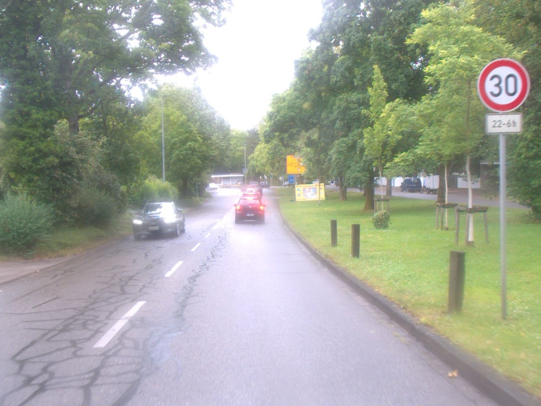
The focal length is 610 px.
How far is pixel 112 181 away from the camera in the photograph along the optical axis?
27.3m

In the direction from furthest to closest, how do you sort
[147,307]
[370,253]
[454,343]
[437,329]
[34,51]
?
[34,51], [370,253], [147,307], [437,329], [454,343]

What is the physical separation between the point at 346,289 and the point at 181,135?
46468 mm

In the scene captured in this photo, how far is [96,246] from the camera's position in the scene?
21.4 m

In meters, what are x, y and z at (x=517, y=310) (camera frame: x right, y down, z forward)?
(2.83, 1.18, 7.09)

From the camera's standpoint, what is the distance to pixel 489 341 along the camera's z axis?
5859mm

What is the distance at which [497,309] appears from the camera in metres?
7.71

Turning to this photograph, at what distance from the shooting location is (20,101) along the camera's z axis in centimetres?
1803

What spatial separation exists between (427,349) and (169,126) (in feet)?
170

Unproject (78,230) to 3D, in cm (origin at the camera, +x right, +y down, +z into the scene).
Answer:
(-712, 98, 2239)

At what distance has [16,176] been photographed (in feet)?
59.9

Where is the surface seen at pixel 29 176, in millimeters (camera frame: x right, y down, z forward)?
(-7327, -756, 18298)

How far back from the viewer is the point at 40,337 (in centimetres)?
677

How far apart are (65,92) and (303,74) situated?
2410 centimetres

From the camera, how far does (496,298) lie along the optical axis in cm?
865

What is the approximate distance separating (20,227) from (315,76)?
29.0 m

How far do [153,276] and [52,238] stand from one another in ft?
23.0

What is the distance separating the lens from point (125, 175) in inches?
1205

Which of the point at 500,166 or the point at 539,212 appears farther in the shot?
the point at 500,166

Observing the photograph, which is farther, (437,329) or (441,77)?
(441,77)

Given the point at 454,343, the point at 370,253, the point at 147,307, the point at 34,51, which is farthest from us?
the point at 34,51

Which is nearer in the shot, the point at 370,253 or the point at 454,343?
the point at 454,343

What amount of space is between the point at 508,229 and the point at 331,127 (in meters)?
20.8
